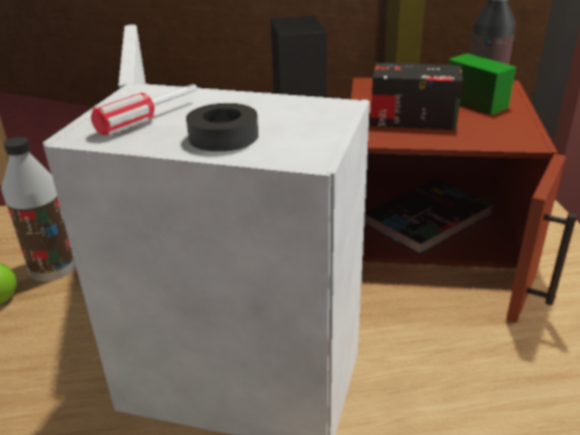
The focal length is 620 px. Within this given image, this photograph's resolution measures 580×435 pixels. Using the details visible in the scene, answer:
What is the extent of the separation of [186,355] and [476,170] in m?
0.709

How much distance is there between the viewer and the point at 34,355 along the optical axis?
76.7cm

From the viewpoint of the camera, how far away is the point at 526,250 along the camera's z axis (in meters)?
0.735

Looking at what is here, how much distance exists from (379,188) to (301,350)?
1.903 ft

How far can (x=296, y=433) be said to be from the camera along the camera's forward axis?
2.044 feet

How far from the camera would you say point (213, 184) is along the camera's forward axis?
496mm

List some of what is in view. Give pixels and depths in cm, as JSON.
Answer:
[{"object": "block", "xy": [484, 83], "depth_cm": 90.2}, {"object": "box", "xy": [416, 96], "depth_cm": 85.3}]

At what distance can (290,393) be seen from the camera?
59.6cm

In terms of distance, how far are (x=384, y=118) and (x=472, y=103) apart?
151 millimetres

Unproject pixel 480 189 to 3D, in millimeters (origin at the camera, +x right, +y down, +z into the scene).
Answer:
(331, -48, 1083)

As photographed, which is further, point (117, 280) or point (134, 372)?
point (134, 372)

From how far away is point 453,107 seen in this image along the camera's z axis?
2.792 ft

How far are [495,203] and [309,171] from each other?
660 mm

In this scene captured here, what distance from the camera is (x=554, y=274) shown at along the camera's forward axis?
757mm

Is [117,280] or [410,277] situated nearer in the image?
[117,280]

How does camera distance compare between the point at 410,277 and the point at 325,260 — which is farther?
the point at 410,277

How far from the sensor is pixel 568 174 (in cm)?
166.7

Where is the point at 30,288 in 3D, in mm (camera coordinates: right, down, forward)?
(-367, 101, 886)
